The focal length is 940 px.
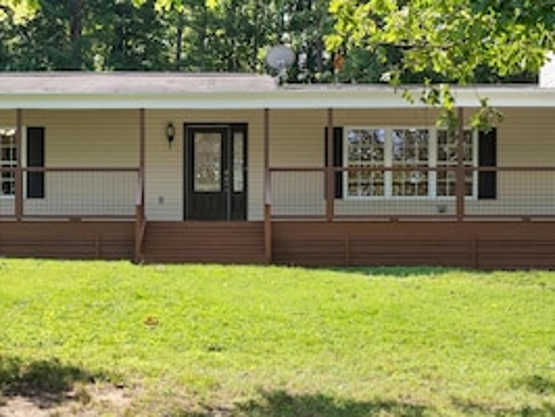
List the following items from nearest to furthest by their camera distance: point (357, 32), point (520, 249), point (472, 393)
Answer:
point (472, 393), point (357, 32), point (520, 249)

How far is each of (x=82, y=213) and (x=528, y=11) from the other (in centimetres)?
1306

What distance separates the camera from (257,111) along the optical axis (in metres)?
17.6

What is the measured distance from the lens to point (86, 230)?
15.9 metres

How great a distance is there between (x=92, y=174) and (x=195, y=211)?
2.07 m

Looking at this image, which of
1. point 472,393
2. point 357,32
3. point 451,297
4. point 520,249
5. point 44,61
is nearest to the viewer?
point 472,393

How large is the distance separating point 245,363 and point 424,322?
2.77 metres

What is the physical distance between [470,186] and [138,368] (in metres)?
11.5

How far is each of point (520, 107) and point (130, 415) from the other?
40.2 ft

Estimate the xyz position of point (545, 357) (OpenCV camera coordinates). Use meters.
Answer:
(2.32, 1.31, 8.60)

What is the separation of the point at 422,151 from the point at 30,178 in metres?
7.40

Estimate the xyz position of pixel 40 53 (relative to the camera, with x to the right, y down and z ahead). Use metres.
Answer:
(-8.56, -5.63, 33.17)

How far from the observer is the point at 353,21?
913 centimetres

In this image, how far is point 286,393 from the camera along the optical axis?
6.97 m

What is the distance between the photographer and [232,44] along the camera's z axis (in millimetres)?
36314

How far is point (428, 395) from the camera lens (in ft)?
23.2

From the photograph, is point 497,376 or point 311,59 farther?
point 311,59

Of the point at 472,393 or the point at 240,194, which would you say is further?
the point at 240,194

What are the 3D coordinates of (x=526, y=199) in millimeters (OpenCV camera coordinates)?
(4557, -180, 18054)

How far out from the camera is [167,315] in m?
9.74

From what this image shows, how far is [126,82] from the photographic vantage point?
1820cm

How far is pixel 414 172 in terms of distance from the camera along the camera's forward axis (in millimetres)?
17892

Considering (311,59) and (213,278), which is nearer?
(213,278)
